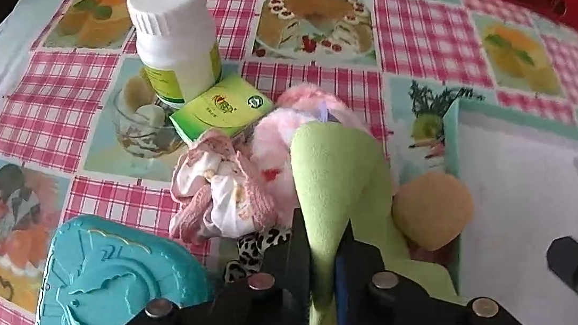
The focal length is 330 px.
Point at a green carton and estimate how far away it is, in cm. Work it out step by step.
Pixel: (222, 107)
Edge pixels: (182, 139), (255, 88)
Span in pixels = sqrt((255 - 182)^2 + (139 - 88)^2) = 89 px
True span: about 6.4 cm
Depth = focal length * true span / span in pixels = 330 * 6.4 / 89 = 23.7 cm
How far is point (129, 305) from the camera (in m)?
0.098
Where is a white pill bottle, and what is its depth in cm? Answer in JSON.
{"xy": [174, 30], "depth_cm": 17.5}
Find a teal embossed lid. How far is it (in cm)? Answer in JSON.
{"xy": [105, 285], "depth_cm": 10.0}
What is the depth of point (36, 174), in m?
0.193
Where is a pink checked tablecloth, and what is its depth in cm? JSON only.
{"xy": [424, 35], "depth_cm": 31.8}
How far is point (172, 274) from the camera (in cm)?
11.0
